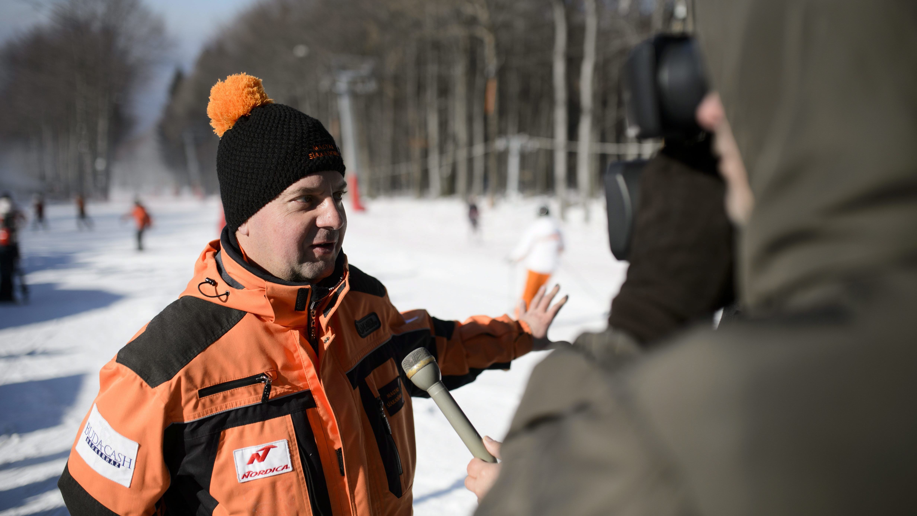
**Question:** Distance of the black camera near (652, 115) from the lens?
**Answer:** approx. 78.3cm

